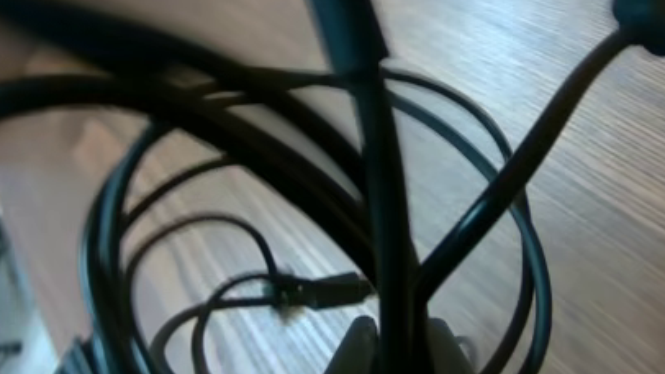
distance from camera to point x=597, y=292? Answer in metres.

Somewhere near 0.250 m.

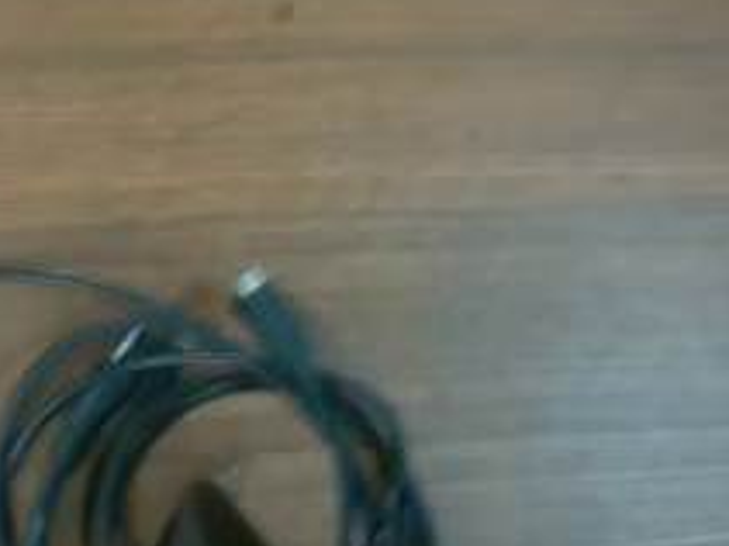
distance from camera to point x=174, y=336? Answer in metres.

Somewhere near 0.366 m.

